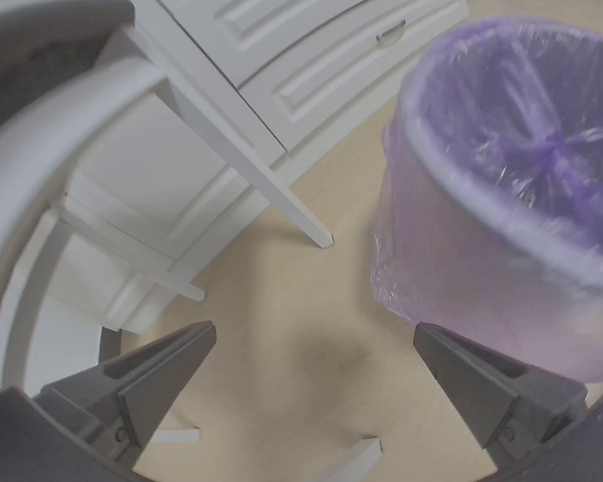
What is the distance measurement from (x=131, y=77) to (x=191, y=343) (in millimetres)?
193

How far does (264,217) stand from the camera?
564 mm

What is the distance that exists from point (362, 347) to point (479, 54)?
14.18 inches

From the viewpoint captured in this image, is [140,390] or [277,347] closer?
[140,390]

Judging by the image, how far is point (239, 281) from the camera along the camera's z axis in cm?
50.1

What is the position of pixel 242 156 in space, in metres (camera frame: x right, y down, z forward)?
(-0.071, -0.098, 0.243)

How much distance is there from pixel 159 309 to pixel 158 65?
70.4 cm

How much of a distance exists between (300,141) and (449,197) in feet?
1.54

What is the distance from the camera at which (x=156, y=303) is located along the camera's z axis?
612 mm

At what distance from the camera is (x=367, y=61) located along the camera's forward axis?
41.0cm

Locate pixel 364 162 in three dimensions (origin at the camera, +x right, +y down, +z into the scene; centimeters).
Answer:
(13.9, -17.2, 45.5)

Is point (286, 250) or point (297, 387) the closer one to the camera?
point (297, 387)

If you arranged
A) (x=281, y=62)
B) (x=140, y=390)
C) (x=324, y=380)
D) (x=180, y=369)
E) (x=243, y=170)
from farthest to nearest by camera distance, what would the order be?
(x=281, y=62) → (x=324, y=380) → (x=243, y=170) → (x=180, y=369) → (x=140, y=390)

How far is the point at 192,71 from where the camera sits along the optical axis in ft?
1.00

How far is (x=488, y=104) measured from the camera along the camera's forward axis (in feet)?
0.43

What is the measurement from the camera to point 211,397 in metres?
0.39

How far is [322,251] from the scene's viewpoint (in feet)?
1.34

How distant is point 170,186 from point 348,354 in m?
0.46

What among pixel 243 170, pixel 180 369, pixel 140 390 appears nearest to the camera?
pixel 140 390

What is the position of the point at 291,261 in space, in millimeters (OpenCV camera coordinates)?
(-20, 40, 442)

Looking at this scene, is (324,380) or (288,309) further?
(288,309)

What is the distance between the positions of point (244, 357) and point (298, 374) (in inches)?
4.92

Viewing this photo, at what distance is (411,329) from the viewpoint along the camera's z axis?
0.873 ft
